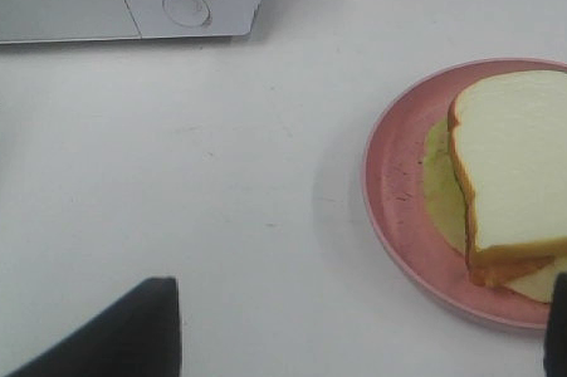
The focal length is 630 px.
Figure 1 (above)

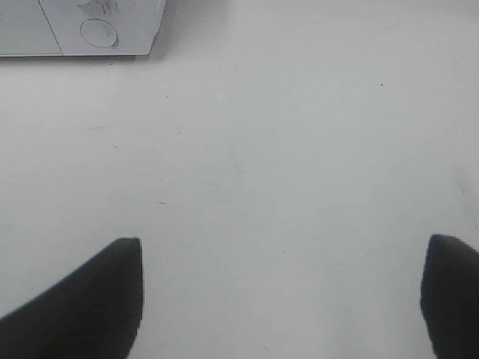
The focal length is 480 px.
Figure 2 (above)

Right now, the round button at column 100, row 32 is 44 cm from the gripper tips.
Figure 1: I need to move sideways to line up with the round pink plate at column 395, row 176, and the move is 3 cm to the right.
